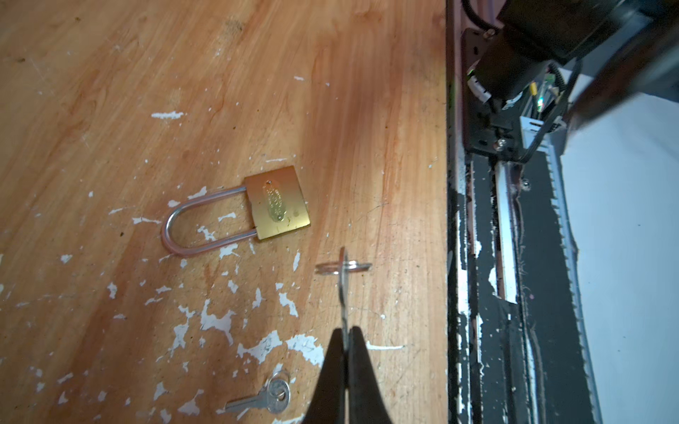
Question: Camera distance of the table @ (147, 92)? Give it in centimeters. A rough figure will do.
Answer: 24 centimeters.

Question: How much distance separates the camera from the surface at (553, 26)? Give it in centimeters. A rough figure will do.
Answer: 20 centimeters.

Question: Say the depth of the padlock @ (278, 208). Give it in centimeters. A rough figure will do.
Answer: 20 centimeters.

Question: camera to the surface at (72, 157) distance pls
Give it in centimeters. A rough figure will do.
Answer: 21 centimeters.

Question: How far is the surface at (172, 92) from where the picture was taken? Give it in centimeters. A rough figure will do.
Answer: 25 centimeters.

